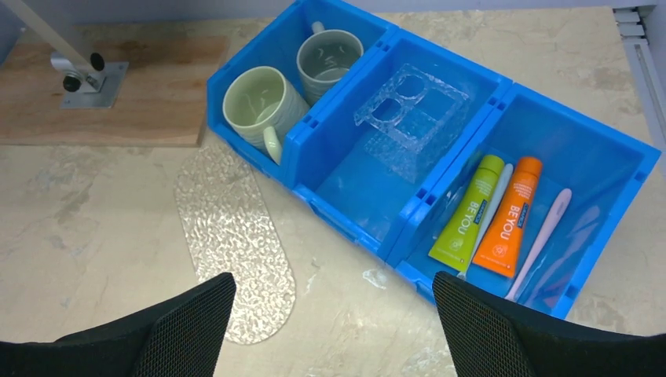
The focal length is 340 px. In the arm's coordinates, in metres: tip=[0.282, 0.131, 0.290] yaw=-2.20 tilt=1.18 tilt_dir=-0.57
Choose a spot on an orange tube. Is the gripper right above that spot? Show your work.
Orange tube: pixel (512, 216)
Going straight down, the gripper lands at: (369, 325)
Offset right in the image ≈ 0.175 m
Offset up in the image ≈ 0.114 m
Image right, in the arm's axes = (cos(yaw), sin(yaw)) = (cos(-2.20), sin(-2.20)) = (-0.589, -0.808)
Image up, in the arm's axes = (-sin(yaw), cos(yaw)) = (0.808, -0.589)
Move = offset right · image right + offset up · image up = 0.175 · (-0.589, -0.808) + 0.114 · (0.808, -0.589) = (-0.011, -0.209) m
Target = tip + move = (0.282, 0.131) + (-0.011, -0.209) = (0.271, -0.078) m
Length of the move = √((-0.011)² + (-0.209)²) = 0.209 m
Lined up (within 0.02 m)? 0.209 ≥ 0.02, so no
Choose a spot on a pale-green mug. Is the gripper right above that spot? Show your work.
Pale-green mug: pixel (255, 102)
Going straight down, the gripper lands at: (369, 325)
Offset right in the image ≈ -0.136 m
Offset up in the image ≈ 0.278 m
Image right, in the arm's axes = (cos(yaw), sin(yaw)) = (cos(-2.20), sin(-2.20)) = (-0.589, -0.808)
Image up, in the arm's axes = (-sin(yaw), cos(yaw)) = (0.808, -0.589)
Move = offset right · image right + offset up · image up = -0.136 · (-0.589, -0.808) + 0.278 · (0.808, -0.589) = (0.305, -0.054) m
Target = tip + move = (0.282, 0.131) + (0.305, -0.054) = (0.587, 0.077) m
Length of the move = √(0.305² + (-0.054)²) = 0.310 m
Lined up (within 0.02 m)? 0.310 ≥ 0.02, so no
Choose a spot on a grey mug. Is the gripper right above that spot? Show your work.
Grey mug: pixel (330, 53)
Going straight down, the gripper lands at: (369, 325)
Offset right in the image ≈ -0.034 m
Offset up in the image ≈ 0.353 m
Image right, in the arm's axes = (cos(yaw), sin(yaw)) = (cos(-2.20), sin(-2.20)) = (-0.589, -0.808)
Image up, in the arm's axes = (-sin(yaw), cos(yaw)) = (0.808, -0.589)
Move = offset right · image right + offset up · image up = -0.034 · (-0.589, -0.808) + 0.353 · (0.808, -0.589) = (0.305, -0.180) m
Target = tip + move = (0.282, 0.131) + (0.305, -0.180) = (0.587, -0.049) m
Length of the move = √(0.305² + (-0.180)²) = 0.354 m
Lined up (within 0.02 m)? 0.354 ≥ 0.02, so no
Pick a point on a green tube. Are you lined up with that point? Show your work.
Green tube: pixel (468, 213)
Going straight down, the gripper lands at: (369, 325)
Offset right in the image ≈ 0.126 m
Offset up in the image ≈ 0.121 m
Image right, in the arm's axes = (cos(yaw), sin(yaw)) = (cos(-2.20), sin(-2.20)) = (-0.589, -0.808)
Image up, in the arm's axes = (-sin(yaw), cos(yaw)) = (0.808, -0.589)
Move = offset right · image right + offset up · image up = 0.126 · (-0.589, -0.808) + 0.121 · (0.808, -0.589) = (0.024, -0.173) m
Target = tip + move = (0.282, 0.131) + (0.024, -0.173) = (0.306, -0.042) m
Length of the move = √(0.024² + (-0.173)²) = 0.175 m
Lined up (within 0.02 m)? 0.175 ≥ 0.02, so no
